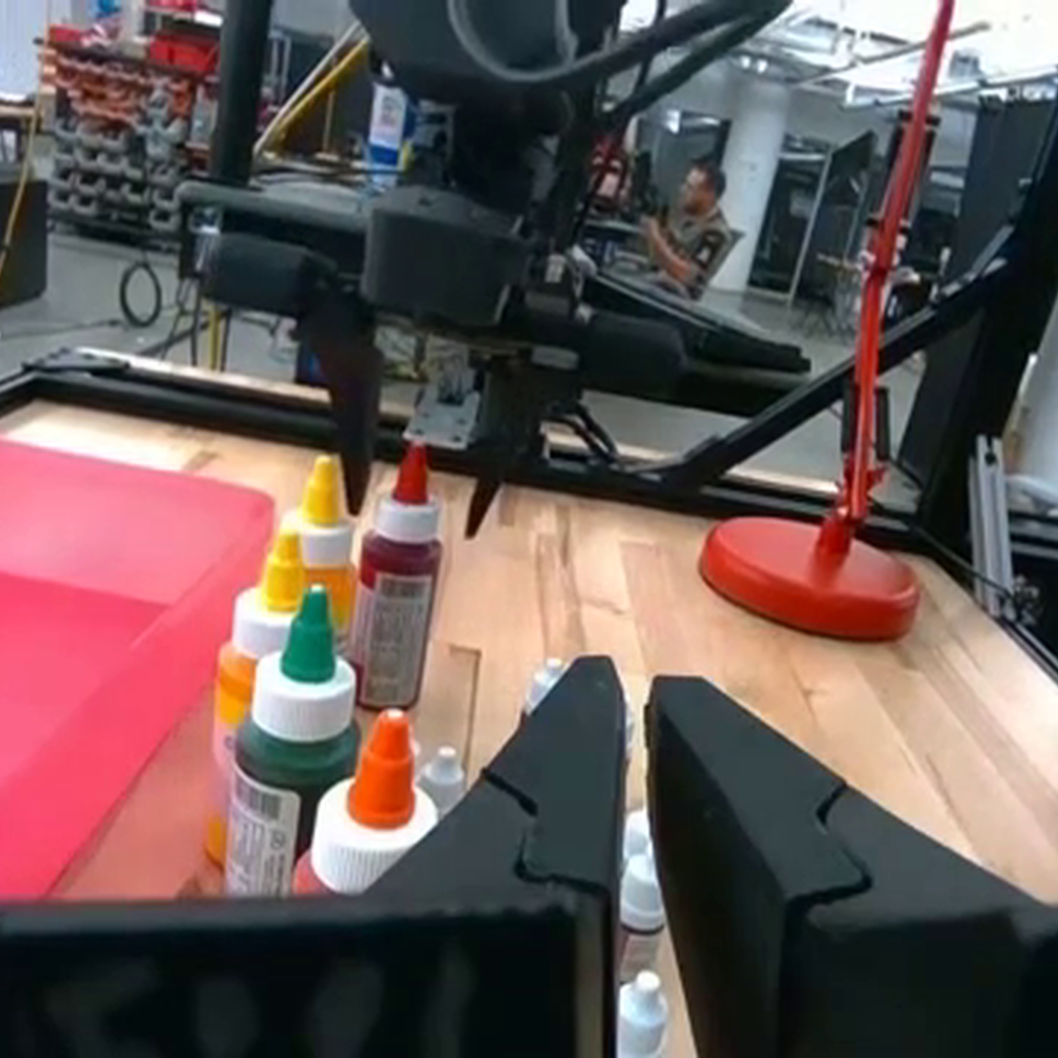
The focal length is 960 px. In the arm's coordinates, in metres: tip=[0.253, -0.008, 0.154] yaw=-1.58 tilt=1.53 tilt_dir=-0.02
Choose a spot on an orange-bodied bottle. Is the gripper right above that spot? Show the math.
Orange-bodied bottle: pixel (251, 627)
Spot straight below the gripper: below the picture
Error right in the picture ≈ -0.087 m
Error up in the picture ≈ 0.161 m
Picture right, in the arm's axes = (cos(yaw), sin(yaw)) = (cos(-1.58), sin(-1.58)) = (-0.009, -1.000)
Picture up, in the arm's axes = (-sin(yaw), cos(yaw)) = (1.000, -0.009)
Move = error right × picture right + error up × picture up = -0.087 × (-0.009, -1.000) + 0.161 × (1.000, -0.009) = (0.162, 0.086) m
New position = tip + move = (0.253, -0.008) + (0.162, 0.086) = (0.415, 0.078) m
Distance to move = √(0.162² + 0.086²) = 0.183 m
Lined up (within 0.02 m)? 0.183 ≥ 0.02, so no
